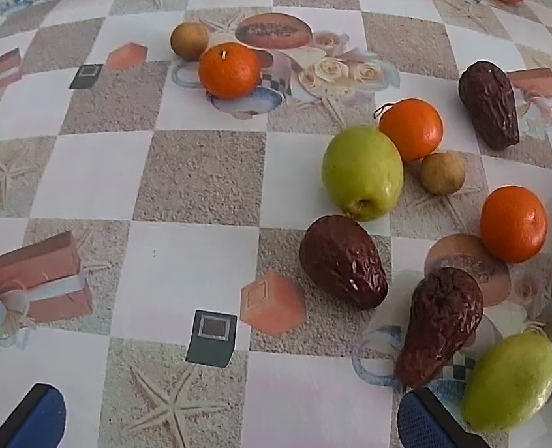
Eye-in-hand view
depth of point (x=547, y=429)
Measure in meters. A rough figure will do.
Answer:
Roughly 0.16 meters
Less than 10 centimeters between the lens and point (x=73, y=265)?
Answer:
No
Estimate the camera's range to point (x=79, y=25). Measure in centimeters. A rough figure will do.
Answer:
Roughly 28 centimeters
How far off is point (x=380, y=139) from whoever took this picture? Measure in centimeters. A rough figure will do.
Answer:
Roughly 19 centimeters
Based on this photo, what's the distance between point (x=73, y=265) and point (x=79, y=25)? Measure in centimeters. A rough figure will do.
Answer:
Roughly 22 centimeters
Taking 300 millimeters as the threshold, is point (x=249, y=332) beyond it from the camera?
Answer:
No
